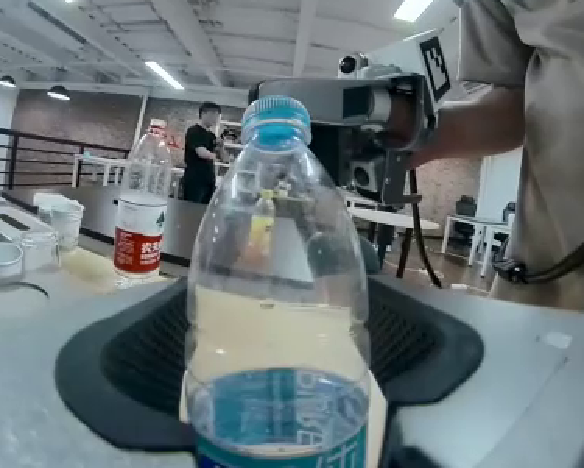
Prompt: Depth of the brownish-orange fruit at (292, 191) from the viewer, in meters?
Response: This photo doesn't show any brownish-orange fruit.

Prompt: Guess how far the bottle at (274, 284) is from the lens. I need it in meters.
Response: 0.08 metres.

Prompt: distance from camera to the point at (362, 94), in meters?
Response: 0.14 metres.

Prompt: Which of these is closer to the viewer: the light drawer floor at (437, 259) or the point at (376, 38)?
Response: I'd need a view that shows the light drawer floor, and this one doesn't.

